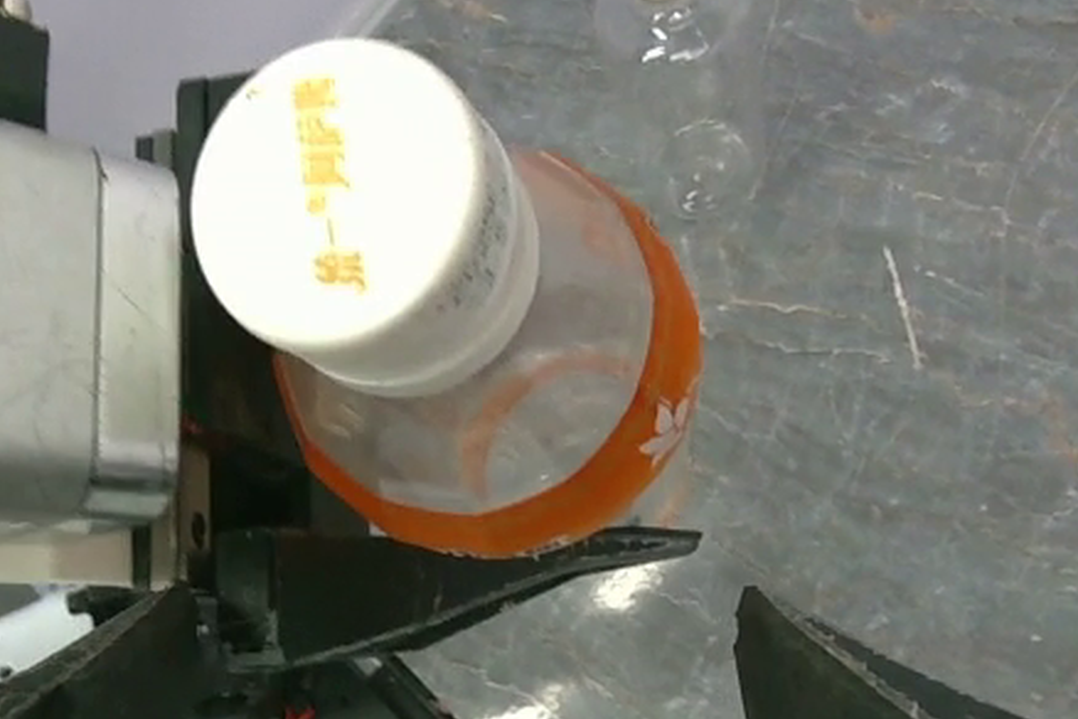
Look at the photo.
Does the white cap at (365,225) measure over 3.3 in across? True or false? false
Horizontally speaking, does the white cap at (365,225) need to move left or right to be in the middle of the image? right
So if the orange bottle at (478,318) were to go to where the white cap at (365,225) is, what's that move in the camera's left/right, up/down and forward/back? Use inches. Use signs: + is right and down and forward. -0.4, -0.3, -0.4
